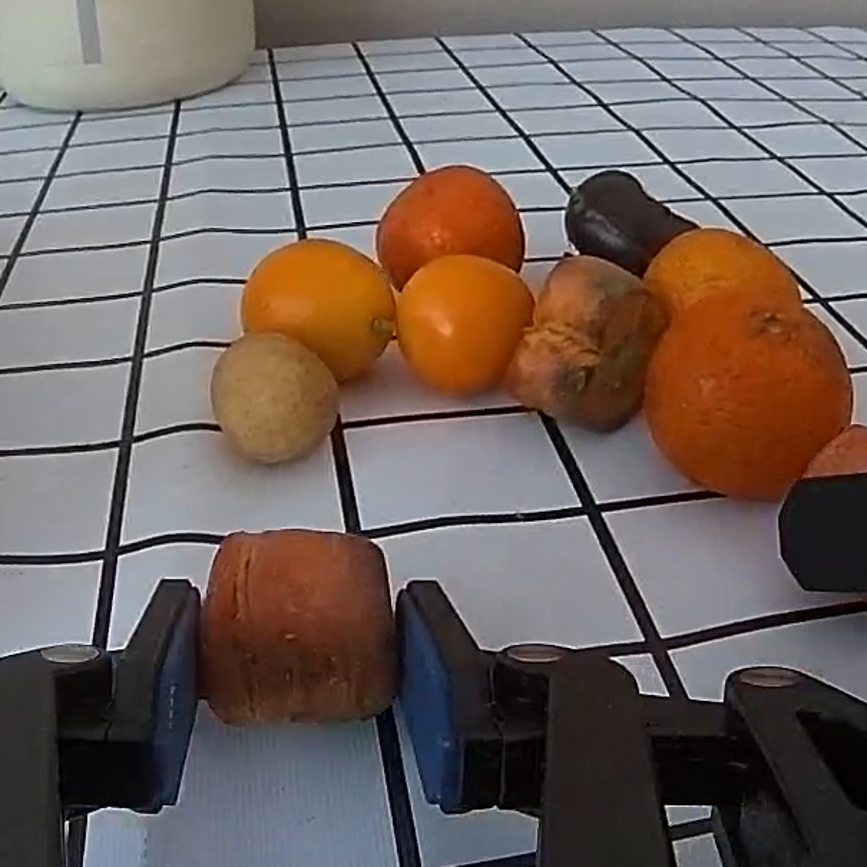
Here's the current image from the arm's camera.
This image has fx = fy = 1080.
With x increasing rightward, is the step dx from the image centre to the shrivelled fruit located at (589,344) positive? Yes
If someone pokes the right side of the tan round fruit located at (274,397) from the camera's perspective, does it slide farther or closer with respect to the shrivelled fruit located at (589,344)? Farther
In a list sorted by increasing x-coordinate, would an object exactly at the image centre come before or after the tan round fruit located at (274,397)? After
